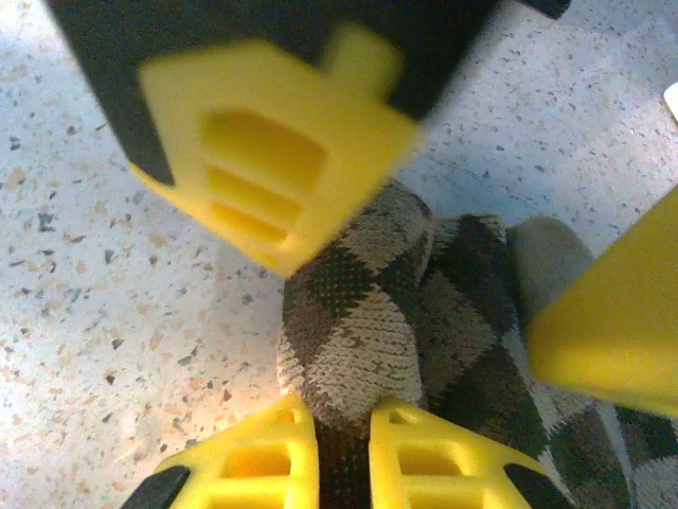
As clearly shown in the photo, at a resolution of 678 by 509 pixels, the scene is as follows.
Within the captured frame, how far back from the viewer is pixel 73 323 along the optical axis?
10.0cm

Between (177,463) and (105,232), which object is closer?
(177,463)

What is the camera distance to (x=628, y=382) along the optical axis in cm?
7.5

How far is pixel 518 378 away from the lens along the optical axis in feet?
0.33

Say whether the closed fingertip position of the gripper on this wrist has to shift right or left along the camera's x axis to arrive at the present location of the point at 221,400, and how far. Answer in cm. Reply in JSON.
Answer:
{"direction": "left", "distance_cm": 3.1}

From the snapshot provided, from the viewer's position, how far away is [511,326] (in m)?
0.11

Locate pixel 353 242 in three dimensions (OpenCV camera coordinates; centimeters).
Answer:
(0.3, -0.4, 9.2)

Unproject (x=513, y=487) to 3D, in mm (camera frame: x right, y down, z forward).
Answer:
(23, 31, 55)

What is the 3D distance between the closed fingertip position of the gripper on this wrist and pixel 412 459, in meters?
0.03

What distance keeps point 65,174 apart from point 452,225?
0.355 ft

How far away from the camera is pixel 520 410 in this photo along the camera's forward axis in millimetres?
97

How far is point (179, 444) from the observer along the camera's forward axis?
99mm

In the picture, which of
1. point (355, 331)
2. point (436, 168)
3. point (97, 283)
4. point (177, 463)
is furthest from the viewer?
point (436, 168)

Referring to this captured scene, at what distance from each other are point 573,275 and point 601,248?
57mm

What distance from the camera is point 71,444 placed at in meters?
0.09

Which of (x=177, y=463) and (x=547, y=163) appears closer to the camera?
(x=177, y=463)

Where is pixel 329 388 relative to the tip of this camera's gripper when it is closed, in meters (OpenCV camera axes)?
(-0.003, -0.009, -0.012)

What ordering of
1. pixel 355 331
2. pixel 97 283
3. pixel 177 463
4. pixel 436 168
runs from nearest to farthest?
pixel 177 463, pixel 355 331, pixel 97 283, pixel 436 168

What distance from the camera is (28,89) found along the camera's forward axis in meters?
0.12

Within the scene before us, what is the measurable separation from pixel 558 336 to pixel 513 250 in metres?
0.04

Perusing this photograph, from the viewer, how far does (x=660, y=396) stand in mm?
70

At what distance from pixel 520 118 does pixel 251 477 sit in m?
0.16

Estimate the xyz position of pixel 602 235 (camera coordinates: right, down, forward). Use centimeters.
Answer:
(10.1, -0.9, 15.9)

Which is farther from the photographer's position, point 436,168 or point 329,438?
point 436,168

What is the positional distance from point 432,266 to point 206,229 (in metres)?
0.06

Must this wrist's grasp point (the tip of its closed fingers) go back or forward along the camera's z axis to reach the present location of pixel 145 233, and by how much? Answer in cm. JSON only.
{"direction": "forward", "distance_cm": 1.9}

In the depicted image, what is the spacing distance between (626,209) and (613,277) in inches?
4.31
